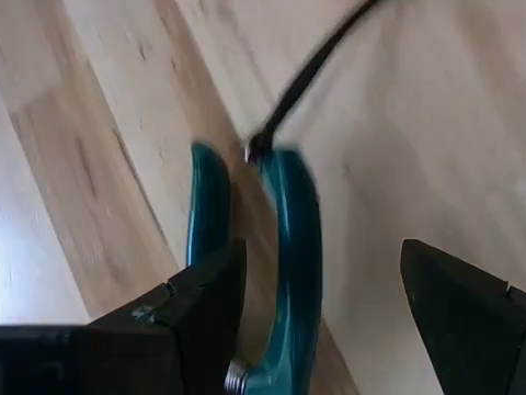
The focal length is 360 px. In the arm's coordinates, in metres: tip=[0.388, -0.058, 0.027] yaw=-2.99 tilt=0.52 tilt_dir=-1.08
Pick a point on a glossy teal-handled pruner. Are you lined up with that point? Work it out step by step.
Glossy teal-handled pruner: at (290, 235)
Going straight down, the gripper lands at: (333, 260)
Offset right in the picture ≈ -0.012 m
Offset up in the picture ≈ 0.009 m
Picture right, in the arm's axes = (cos(yaw), sin(yaw)) = (cos(-2.99), sin(-2.99)) = (-0.989, -0.151)
Picture up, in the arm's axes = (-sin(yaw), cos(yaw)) = (0.151, -0.989)
Move = offset right × picture right + offset up × picture up = -0.012 × (-0.989, -0.151) + 0.009 × (0.151, -0.989) = (0.013, -0.007) m
Target = tip + move = (0.388, -0.058) + (0.013, -0.007) = (0.401, -0.065) m
Distance to move = √(0.013² + (-0.007)²) = 0.015 m
Lined up (within 0.02 m)? 0.015 < 0.02, so yes
